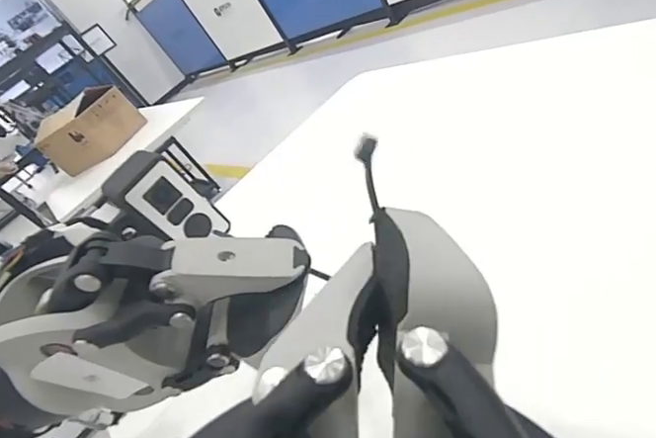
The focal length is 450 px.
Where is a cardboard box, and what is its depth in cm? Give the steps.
Position in the image: (90, 130)
Opposite edges: (47, 158), (129, 101)
Size in pixels = √((129 - 47)² + (158 - 101)²) = 100 px
Physical size ≈ 36.0 cm
Depth = focal length × physical size / size in pixels = 450 × 36.0 / 100 = 162.0 cm
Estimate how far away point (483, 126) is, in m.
0.431
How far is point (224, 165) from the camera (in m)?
2.557
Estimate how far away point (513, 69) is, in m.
0.478
